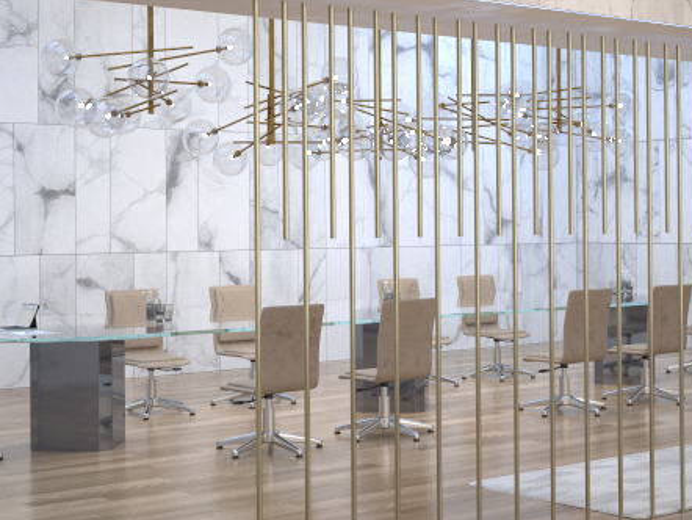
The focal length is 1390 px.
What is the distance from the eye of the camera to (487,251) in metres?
16.9

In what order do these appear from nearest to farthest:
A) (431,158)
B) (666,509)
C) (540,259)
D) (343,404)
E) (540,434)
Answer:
(666,509)
(540,434)
(431,158)
(343,404)
(540,259)

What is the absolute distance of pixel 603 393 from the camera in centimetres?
1186

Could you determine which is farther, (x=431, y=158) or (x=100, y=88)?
(x=100, y=88)

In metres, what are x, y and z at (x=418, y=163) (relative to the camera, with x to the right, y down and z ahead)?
(0.32, -0.43, 6.14)

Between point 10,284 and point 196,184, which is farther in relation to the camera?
point 196,184

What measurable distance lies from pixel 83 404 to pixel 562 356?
3711 millimetres

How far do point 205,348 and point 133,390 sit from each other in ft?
5.47

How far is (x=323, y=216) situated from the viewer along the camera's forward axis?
15.4m

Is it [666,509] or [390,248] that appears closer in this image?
[666,509]

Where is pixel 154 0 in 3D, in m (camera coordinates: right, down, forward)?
(-0.83, -1.12, 6.00)

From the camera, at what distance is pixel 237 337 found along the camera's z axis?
12117 mm

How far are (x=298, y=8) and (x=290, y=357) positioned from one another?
137 inches

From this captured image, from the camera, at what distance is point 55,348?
9523 mm

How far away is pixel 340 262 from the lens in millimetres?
15523

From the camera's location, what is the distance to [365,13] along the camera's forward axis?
6.38 metres

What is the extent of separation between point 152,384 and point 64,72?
274 cm

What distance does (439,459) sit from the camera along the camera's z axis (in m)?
6.23

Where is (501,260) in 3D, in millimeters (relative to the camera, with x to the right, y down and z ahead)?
(1916, 8, 17001)

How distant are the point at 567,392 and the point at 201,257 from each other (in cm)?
478

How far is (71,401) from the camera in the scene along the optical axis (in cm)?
953

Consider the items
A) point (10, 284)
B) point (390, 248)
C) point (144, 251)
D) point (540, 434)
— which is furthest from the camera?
point (390, 248)

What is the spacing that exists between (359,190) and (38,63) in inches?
158
